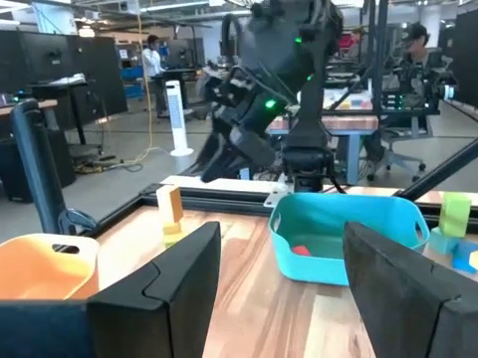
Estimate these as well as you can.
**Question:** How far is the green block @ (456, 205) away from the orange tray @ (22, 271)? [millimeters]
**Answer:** Roughly 625 millimeters

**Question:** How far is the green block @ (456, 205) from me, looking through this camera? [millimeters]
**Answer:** Roughly 466 millimeters

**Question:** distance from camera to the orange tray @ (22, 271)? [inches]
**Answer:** Roughly 17.6 inches

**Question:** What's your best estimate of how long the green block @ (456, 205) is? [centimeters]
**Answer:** Roughly 6.5 centimeters

